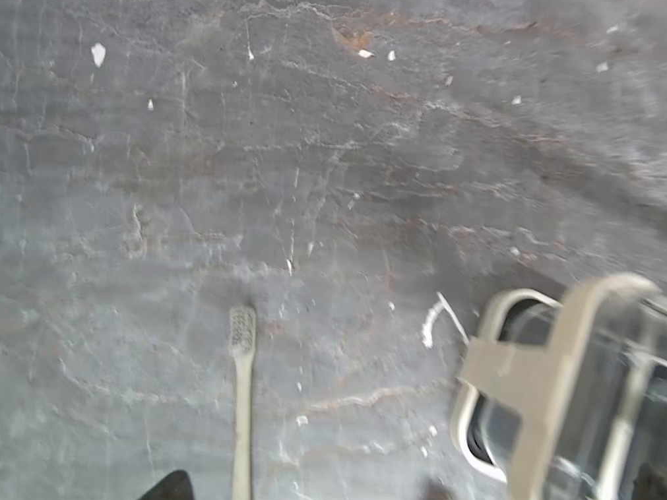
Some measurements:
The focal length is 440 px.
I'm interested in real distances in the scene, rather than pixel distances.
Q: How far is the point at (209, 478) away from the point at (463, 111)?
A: about 0.211 metres
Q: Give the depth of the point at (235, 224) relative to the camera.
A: about 0.229 metres
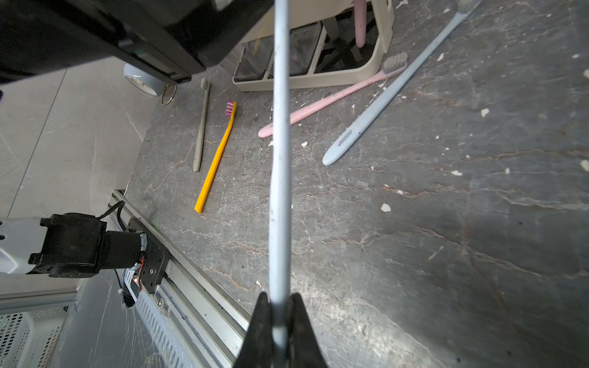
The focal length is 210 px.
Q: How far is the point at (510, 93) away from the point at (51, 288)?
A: about 0.956 metres
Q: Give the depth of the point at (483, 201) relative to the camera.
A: about 0.146 metres
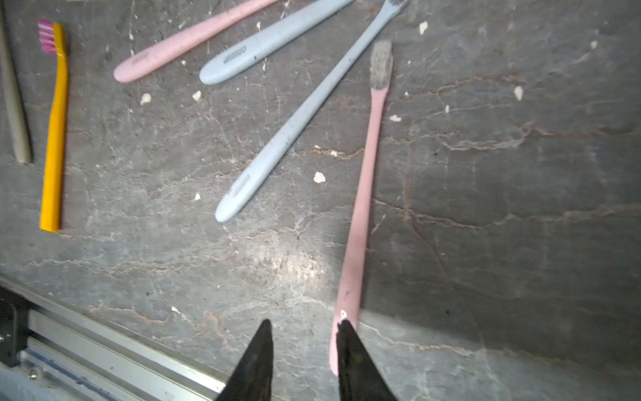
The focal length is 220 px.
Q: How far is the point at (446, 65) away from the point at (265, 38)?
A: about 0.111 metres
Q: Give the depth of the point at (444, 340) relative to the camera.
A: about 0.130 metres
